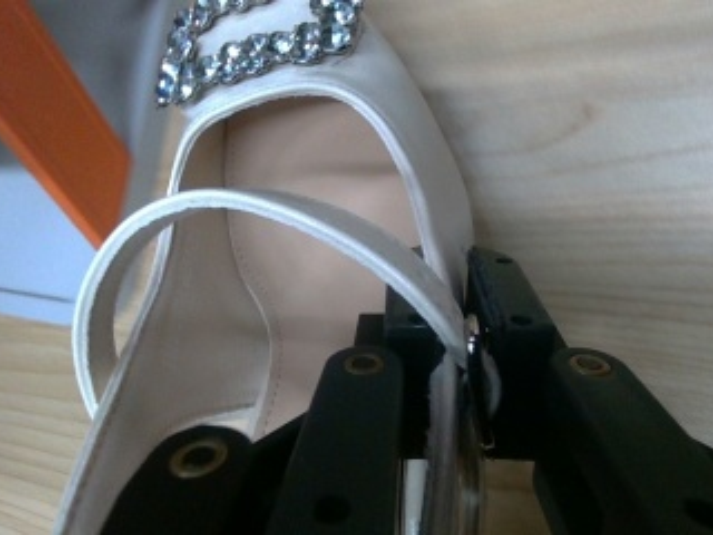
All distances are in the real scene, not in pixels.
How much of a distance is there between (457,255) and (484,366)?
0.043m

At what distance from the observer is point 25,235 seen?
0.221m

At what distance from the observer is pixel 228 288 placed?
0.545ft

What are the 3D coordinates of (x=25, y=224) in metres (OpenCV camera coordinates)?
(-0.142, -0.019, 0.222)

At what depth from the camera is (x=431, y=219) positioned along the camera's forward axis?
11.1 centimetres

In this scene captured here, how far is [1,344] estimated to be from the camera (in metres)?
0.233

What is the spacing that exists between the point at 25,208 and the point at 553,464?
238 mm

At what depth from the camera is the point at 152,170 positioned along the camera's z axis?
203 mm

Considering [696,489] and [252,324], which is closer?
[696,489]

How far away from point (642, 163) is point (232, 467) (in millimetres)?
129

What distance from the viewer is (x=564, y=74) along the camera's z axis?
0.462 ft

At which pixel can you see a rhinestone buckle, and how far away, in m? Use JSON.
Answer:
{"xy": [259, 43], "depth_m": 0.164}

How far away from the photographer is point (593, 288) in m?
0.130

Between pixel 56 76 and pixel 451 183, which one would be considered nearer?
pixel 451 183

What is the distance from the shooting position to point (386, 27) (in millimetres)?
169

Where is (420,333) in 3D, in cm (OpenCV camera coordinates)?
(1.1, 1.1, 8.3)

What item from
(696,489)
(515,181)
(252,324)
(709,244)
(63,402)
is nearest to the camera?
(696,489)

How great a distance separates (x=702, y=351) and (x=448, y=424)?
8.3 centimetres
